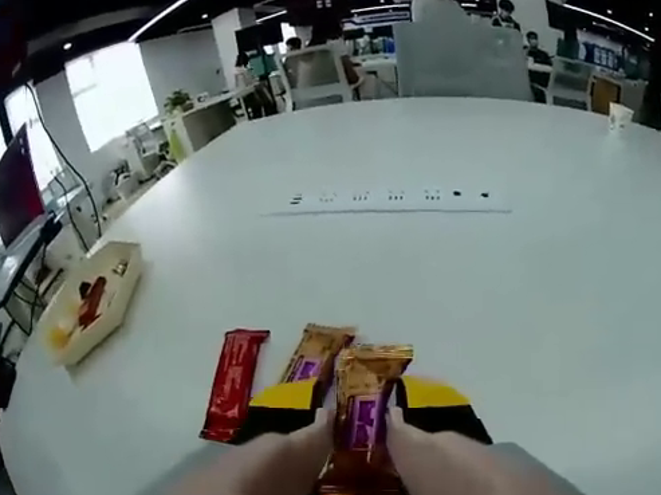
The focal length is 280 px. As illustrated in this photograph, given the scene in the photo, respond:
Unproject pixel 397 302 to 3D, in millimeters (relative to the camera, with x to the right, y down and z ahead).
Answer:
(50, 42, 207)

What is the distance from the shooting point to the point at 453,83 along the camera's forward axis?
71.0cm

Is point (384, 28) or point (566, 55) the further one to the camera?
point (384, 28)

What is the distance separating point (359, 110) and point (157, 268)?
0.617 m

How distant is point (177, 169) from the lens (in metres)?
0.671

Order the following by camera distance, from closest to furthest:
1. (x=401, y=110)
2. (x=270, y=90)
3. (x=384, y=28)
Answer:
(x=401, y=110) → (x=270, y=90) → (x=384, y=28)

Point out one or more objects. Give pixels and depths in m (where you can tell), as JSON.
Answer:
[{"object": "orange-and-purple snack packet", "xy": [366, 431], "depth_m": 0.095}, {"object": "white table", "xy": [570, 290], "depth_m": 0.165}, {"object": "brown-orange packet", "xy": [315, 352], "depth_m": 0.173}, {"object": "red bar", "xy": [233, 382], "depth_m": 0.167}, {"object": "cream hexagonal tray", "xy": [90, 306]}]

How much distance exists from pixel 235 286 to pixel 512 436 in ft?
0.838

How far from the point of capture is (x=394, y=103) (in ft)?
2.292

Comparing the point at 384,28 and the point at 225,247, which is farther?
the point at 384,28

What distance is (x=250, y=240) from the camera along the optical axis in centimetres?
31.6

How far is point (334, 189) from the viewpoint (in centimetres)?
36.5

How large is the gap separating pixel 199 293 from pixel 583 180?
0.505 metres

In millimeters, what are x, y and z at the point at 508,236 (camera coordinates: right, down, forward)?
(167, -10, 229)

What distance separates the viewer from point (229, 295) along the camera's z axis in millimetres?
253

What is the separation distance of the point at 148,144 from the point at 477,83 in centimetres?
444.9

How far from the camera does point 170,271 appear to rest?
30.7 cm

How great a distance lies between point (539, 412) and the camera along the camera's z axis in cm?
11.2
